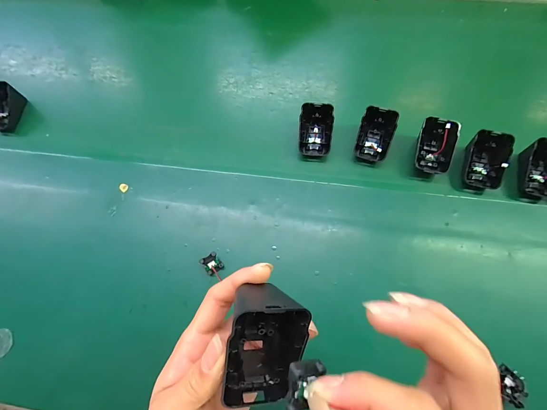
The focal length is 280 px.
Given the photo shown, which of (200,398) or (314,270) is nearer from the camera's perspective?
(200,398)

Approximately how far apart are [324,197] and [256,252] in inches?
4.38

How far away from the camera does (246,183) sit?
0.371 m

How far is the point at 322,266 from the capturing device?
330mm

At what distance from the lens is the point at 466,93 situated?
0.831 metres

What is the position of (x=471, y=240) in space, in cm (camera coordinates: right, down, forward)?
(23.5, 4.3, 33.2)

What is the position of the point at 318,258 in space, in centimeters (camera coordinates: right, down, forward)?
(5.4, 6.3, 33.3)

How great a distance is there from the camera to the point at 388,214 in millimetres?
349

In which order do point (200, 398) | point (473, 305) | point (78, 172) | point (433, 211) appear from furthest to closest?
point (78, 172), point (433, 211), point (473, 305), point (200, 398)

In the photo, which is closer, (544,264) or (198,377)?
(198,377)

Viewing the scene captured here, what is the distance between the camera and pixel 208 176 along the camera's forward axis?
0.378 meters

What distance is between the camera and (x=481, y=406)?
0.383 ft

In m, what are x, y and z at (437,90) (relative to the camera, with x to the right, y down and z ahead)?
(0.502, -0.350, 0.857)

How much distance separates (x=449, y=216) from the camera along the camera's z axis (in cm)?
34.9

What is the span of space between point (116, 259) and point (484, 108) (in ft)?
3.333

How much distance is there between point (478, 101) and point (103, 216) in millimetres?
1001

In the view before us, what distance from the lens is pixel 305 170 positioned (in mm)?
382

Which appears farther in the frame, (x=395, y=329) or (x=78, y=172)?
(x=78, y=172)

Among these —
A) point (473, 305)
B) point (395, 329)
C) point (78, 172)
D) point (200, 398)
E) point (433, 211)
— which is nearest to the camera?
point (395, 329)

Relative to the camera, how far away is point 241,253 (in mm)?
341

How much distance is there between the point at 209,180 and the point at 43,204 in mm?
222

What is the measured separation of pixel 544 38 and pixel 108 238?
100.3 centimetres

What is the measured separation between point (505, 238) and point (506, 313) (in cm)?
8.7
